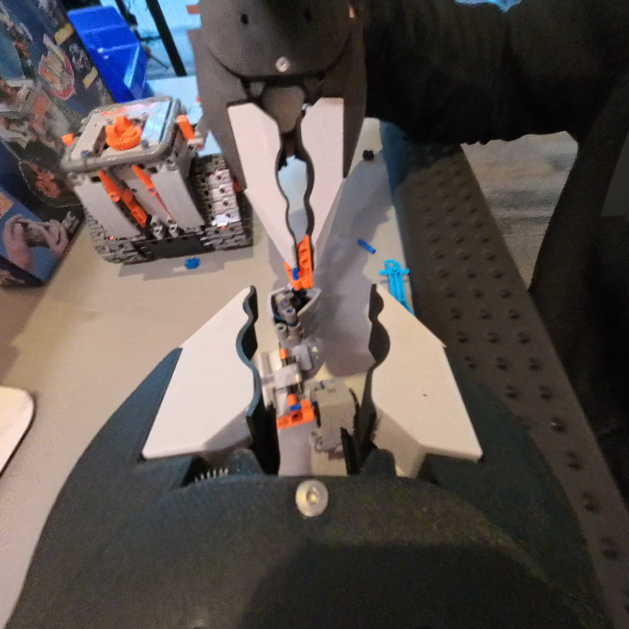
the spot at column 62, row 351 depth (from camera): 257 millimetres
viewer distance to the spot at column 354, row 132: 155 millimetres
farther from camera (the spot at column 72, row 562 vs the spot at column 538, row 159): The spot at column 538, row 159
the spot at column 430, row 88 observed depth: 263 millimetres
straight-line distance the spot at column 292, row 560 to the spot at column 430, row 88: 365 millimetres
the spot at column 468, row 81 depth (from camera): 263 millimetres
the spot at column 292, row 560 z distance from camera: 42 millimetres
